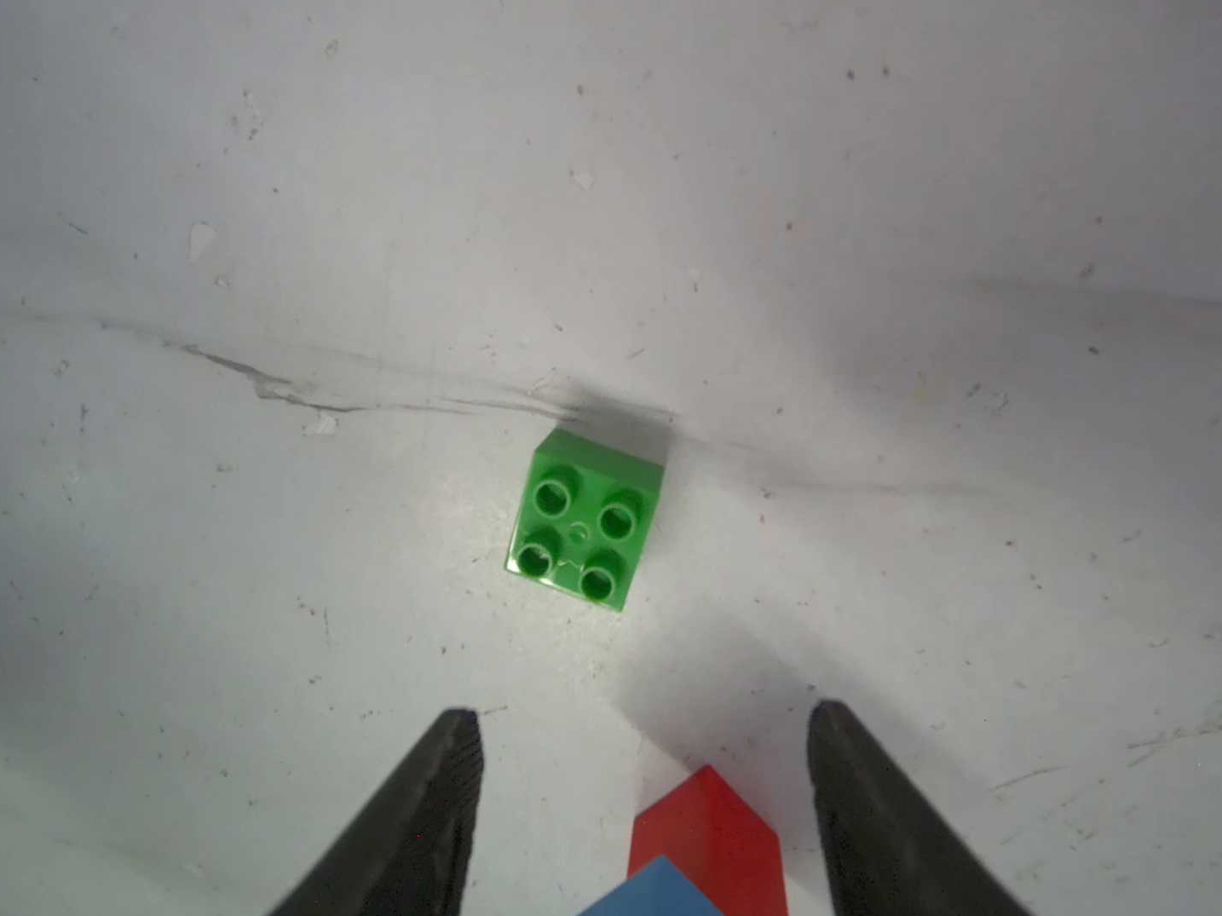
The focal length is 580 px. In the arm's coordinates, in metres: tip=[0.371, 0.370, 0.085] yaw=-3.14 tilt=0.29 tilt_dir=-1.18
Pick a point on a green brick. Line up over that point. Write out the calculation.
Green brick: pixel (589, 502)
Going straight down, the gripper lands at: (668, 560)
Offset right in the picture ≈ -0.018 m
Offset up in the picture ≈ 0.021 m
Picture right, in the arm's axes = (cos(yaw), sin(yaw)) = (cos(-3.14), sin(-3.14)) = (-1.000, -0.002)
Picture up, in the arm's axes = (-sin(yaw), cos(yaw)) = (0.002, -1.000)
Move = offset right × picture right + offset up × picture up = -0.018 × (-1.000, -0.002) + 0.021 × (0.002, -1.000) = (0.018, -0.021) m
Target = tip + move = (0.371, 0.370) + (0.018, -0.021) = (0.389, 0.349) m
Distance to move = √(0.018² + (-0.021)²) = 0.028 m
Lined up already (within 0.02 m)? 0.028 ≥ 0.02, so no
